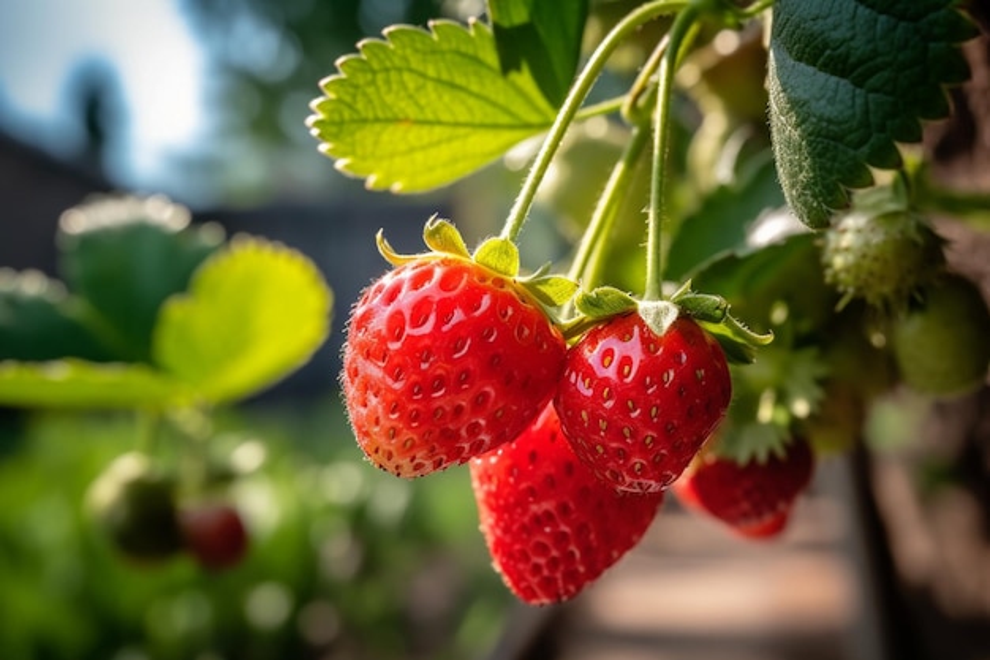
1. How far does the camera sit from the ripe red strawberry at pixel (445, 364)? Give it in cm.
22.2
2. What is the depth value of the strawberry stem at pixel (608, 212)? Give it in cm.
24.2
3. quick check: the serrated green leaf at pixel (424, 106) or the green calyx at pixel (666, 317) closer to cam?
green calyx
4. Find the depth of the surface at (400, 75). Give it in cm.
25.3
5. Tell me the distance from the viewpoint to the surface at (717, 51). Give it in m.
0.328
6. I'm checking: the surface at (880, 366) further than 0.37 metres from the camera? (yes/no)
no
